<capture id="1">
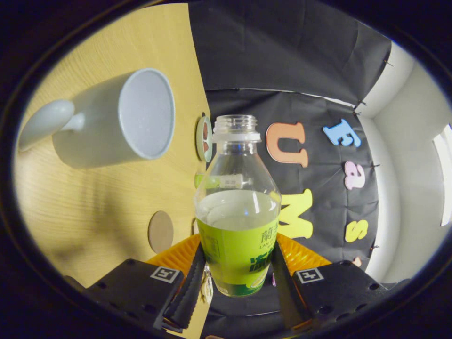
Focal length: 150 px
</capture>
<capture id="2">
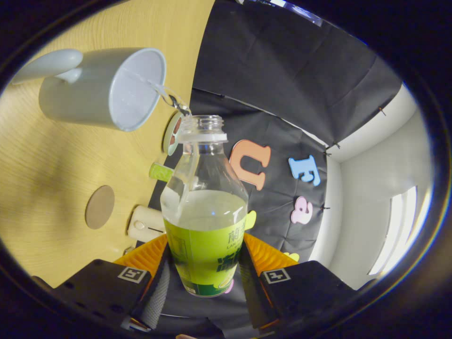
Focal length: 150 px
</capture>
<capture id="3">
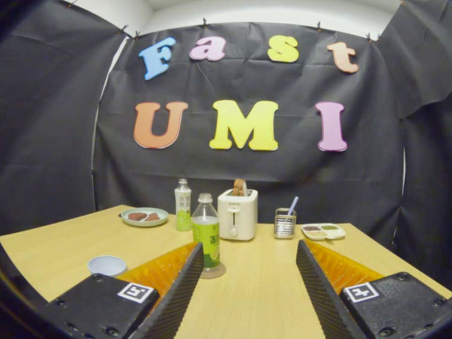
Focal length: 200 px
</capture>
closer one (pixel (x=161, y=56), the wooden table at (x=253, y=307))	the wooden table at (x=253, y=307)
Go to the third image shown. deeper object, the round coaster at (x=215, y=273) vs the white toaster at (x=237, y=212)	the white toaster
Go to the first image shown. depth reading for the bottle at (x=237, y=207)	92mm
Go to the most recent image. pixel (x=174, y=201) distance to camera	962mm
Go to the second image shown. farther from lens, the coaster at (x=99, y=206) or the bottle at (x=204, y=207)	the coaster
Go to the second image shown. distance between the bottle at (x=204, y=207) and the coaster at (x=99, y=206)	320mm
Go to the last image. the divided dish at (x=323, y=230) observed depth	600mm
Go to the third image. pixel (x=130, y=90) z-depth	1037mm
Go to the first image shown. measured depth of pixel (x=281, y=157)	844mm
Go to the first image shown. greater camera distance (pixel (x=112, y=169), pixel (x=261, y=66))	pixel (x=261, y=66)
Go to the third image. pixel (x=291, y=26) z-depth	885mm
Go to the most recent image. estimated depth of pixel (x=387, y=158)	717mm
